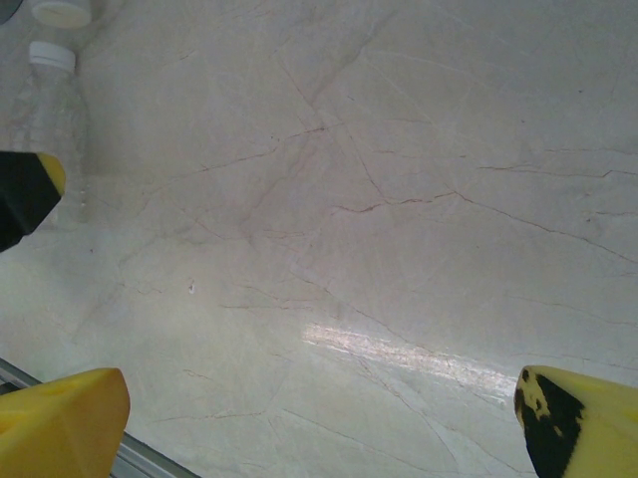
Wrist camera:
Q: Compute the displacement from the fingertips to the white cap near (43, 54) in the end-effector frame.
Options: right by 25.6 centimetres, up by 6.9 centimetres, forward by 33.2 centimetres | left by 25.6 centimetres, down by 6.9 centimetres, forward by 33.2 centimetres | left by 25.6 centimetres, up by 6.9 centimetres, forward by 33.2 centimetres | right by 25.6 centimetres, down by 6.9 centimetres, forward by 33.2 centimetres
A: left by 25.6 centimetres, up by 6.9 centimetres, forward by 33.2 centimetres
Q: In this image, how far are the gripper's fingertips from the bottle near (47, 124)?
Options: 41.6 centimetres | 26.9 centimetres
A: 41.6 centimetres
